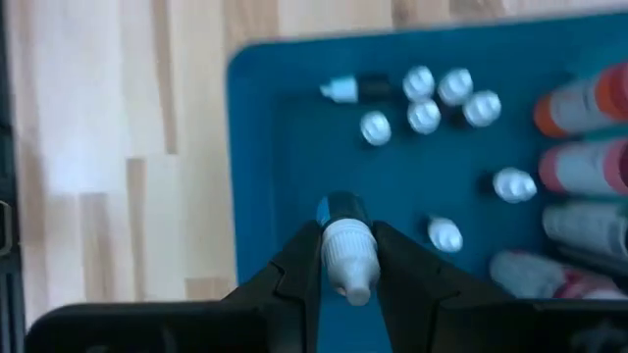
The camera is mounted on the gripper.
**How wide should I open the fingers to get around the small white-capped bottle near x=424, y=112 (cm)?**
I'd say 2.0 cm.

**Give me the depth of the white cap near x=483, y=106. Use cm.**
Roughly 20.2 cm from the viewpoint.

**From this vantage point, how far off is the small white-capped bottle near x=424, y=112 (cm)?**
20.2 cm or so.

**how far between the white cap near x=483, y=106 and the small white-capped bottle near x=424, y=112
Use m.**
Best guess: 0.038 m.

